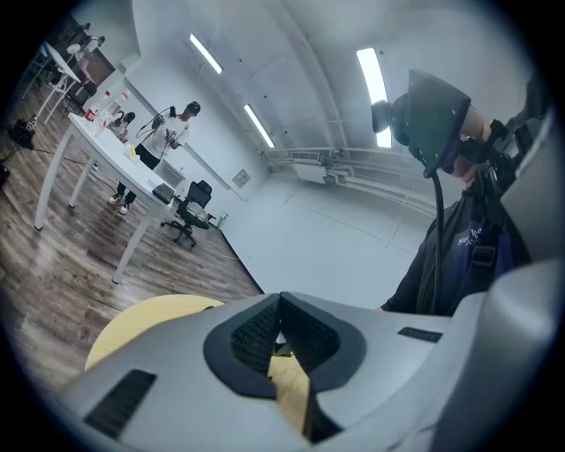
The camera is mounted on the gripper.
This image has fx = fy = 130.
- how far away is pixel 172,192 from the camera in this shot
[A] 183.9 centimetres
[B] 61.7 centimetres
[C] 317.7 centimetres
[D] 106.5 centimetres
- D
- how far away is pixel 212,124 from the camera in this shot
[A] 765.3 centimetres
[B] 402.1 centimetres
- B
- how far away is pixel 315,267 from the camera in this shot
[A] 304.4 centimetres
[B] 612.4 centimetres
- A
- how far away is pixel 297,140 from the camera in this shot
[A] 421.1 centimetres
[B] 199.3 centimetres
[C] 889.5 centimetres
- A
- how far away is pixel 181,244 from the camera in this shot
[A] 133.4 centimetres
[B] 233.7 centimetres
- B
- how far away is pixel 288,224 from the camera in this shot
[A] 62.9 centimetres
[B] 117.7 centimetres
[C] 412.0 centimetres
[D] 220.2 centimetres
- C
